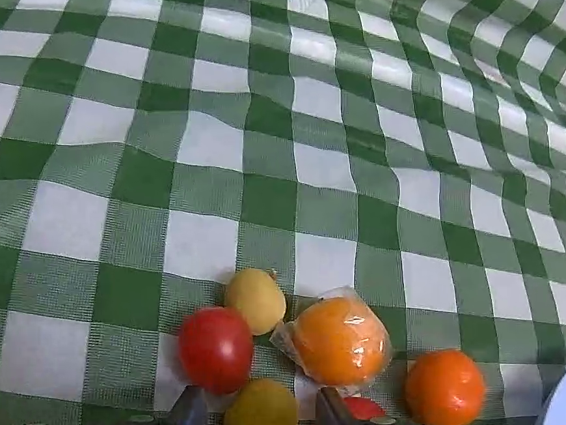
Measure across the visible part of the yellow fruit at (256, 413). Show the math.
Physical span ≈ 2.8 cm
Edge pixels: (223, 419), (298, 406)
Span in pixels = √((298 − 223)² + (419 − 406)²) = 76 px
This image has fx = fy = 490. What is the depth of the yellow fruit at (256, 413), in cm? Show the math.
Depth = focal length × physical span ÷ span in pixels = 490 × 2.8 ÷ 76 = 18.1 cm
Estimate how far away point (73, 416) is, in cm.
16.1
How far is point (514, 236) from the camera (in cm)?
29.0
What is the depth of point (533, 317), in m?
0.263
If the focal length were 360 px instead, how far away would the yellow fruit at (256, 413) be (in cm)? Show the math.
Depth = focal length × physical span ÷ span in pixels = 360 × 2.8 ÷ 76 = 13.3 cm
